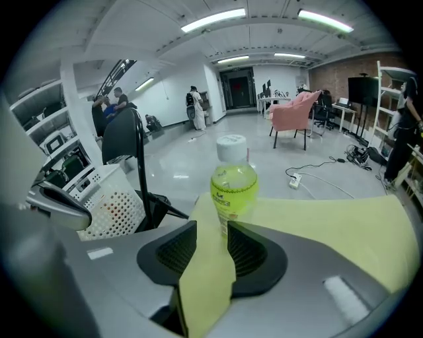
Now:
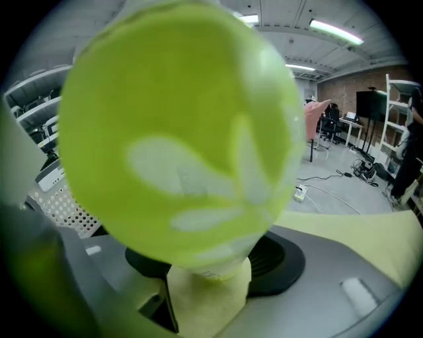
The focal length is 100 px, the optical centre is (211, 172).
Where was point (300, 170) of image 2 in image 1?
[294, 159]
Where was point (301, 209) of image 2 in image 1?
[296, 195]
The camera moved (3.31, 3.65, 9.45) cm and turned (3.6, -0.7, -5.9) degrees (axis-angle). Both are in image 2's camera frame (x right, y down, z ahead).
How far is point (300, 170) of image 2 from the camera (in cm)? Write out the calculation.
In image 1: (294, 159)
Lens distortion: too large to triangulate
Depth by eye: about 93.4 cm
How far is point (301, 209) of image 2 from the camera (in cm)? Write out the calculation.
In image 1: (296, 195)
Lens distortion: too large to triangulate
Depth by eye: about 55.9 cm
